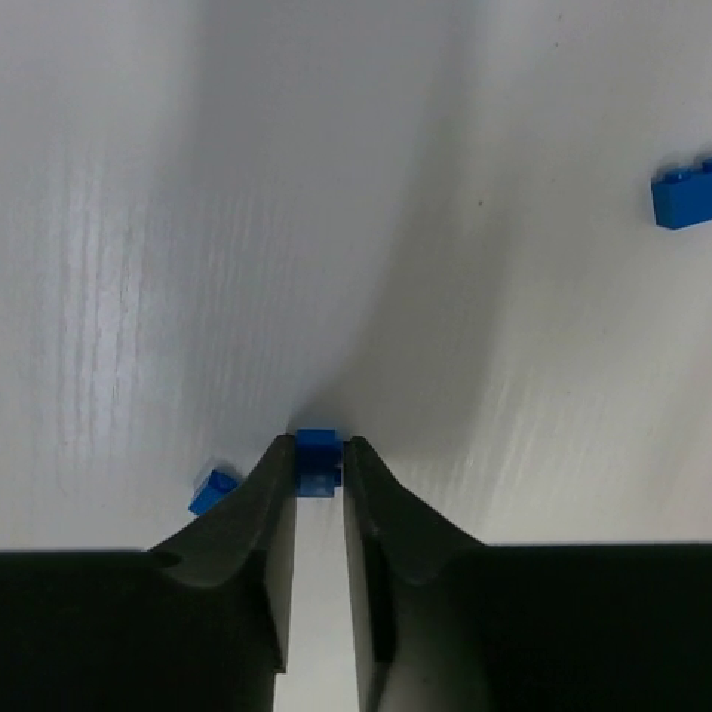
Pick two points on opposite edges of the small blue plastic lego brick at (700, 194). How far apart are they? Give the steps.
Physical size: about 1.1 cm
Edges: (692, 167), (708, 220)
Size in pixels = sqrt((708 - 692)^2 + (220 - 167)^2) = 55 px
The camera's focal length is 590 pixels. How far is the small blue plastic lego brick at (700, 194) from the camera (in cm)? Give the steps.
Depth = focal length * physical size / size in pixels = 590 * 1.1 / 55 = 11.8 cm
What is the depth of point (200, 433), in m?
0.147
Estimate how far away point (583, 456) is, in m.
0.147
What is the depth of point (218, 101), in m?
0.119
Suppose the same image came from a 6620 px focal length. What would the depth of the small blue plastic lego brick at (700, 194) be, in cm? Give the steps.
Depth = focal length * physical size / size in pixels = 6620 * 1.1 / 55 = 132.4 cm
